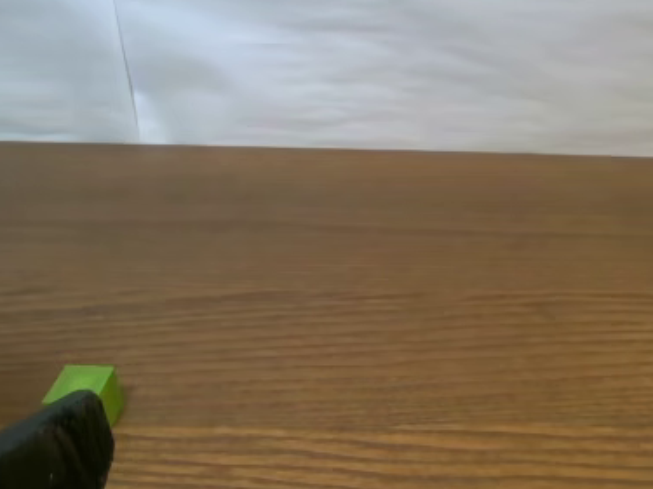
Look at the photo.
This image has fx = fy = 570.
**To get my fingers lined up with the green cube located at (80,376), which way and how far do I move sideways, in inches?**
left by 6.6

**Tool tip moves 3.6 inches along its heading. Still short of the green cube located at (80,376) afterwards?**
yep

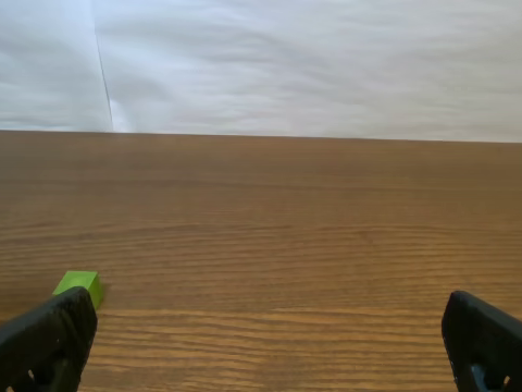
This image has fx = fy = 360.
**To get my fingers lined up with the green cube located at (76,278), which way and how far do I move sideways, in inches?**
left by 6.6

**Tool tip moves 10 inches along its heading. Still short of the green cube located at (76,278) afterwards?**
nope

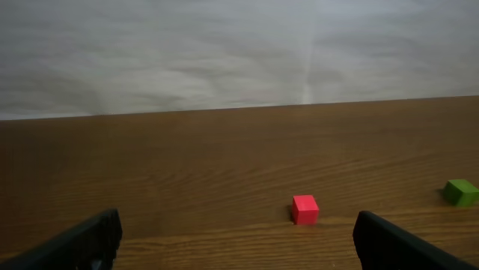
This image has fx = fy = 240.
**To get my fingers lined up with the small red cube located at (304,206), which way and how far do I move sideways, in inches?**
right by 3.1

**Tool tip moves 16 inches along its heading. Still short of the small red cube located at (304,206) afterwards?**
nope

